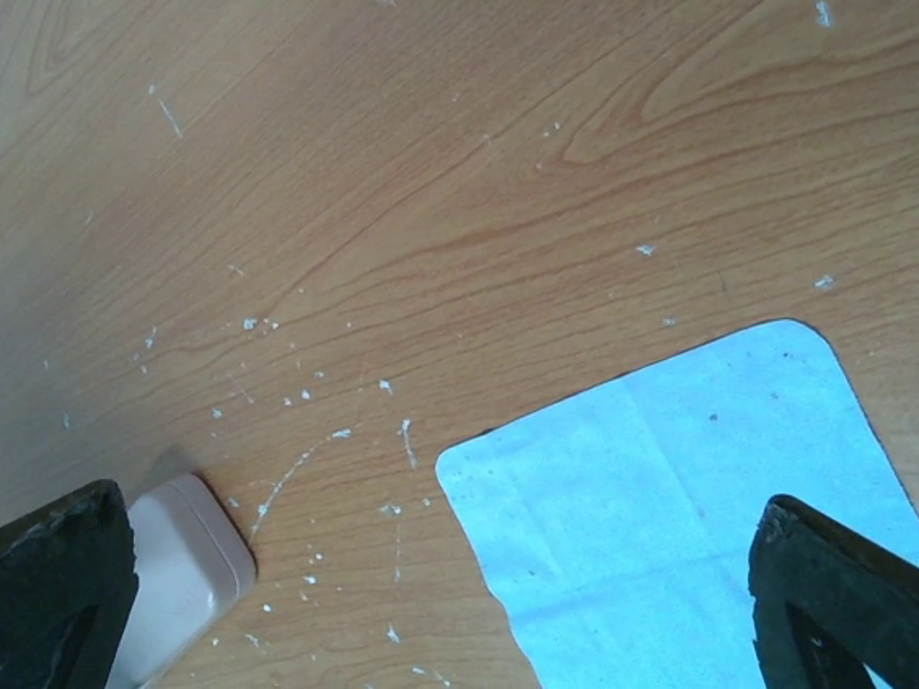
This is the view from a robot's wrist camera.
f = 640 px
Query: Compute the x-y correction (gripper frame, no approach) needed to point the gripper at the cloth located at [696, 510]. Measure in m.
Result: right 0.079 meters and down 0.077 meters
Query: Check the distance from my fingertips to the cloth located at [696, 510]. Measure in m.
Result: about 0.133 meters
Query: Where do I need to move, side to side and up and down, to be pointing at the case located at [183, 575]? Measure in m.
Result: left 0.123 meters and down 0.186 meters
